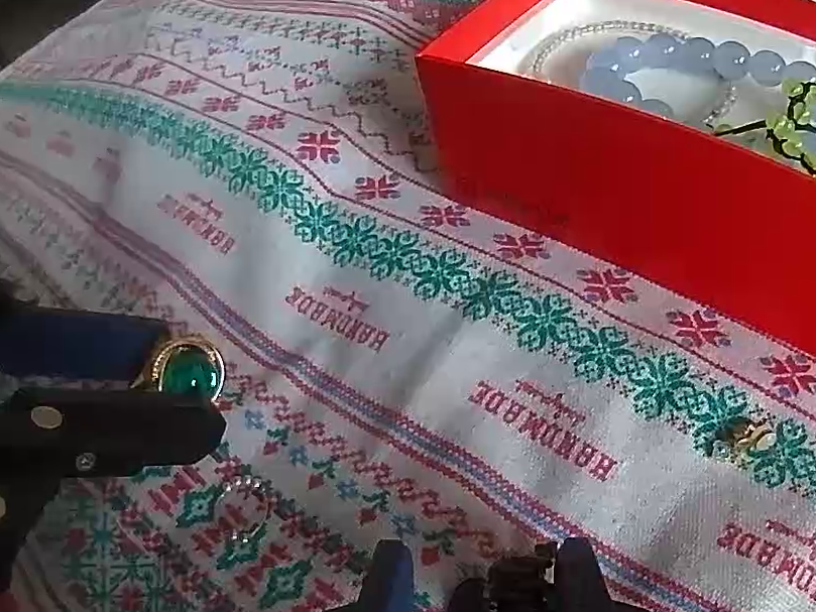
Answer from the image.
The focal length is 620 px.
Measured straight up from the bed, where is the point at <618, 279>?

Roughly 0.000 meters

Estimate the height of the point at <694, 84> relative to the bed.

Roughly 0.035 meters

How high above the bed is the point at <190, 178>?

Roughly 0.017 meters

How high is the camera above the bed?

Roughly 0.136 meters

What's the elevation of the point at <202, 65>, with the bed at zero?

Roughly 0.026 meters

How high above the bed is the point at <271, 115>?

Roughly 0.016 meters

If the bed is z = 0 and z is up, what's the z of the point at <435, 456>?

Roughly 0.000 meters

